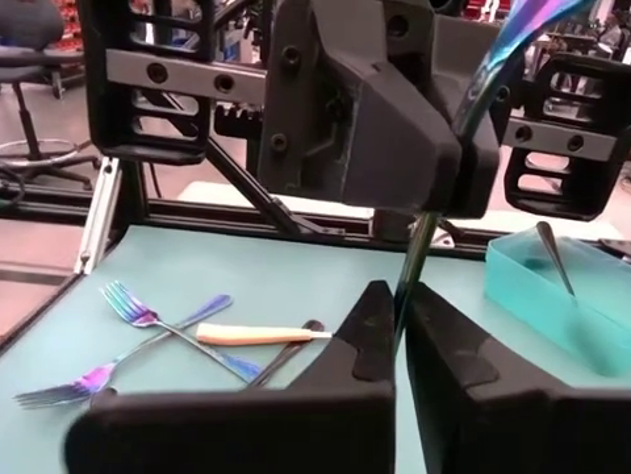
- range to the surface at (189, 312) (inches): 18.4
- the surface at (318, 133) camera distance (inches): 5.0
- nearer the camera, the surface at (67, 418) or the surface at (134, 137): surface at (134, 137)
- depth reading for the surface at (561, 336) (inches): 17.1
- more distant of the surface at (458, 29) / the surface at (413, 129): surface at (458, 29)
